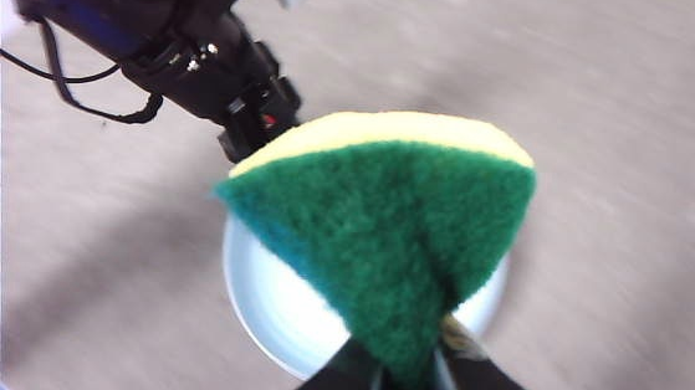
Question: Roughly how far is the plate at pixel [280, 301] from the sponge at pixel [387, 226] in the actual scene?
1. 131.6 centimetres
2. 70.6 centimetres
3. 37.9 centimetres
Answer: 3.

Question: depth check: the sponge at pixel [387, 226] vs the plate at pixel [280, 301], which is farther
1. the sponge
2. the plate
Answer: 2.

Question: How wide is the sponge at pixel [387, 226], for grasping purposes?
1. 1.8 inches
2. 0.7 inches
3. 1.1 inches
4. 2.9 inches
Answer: 1.

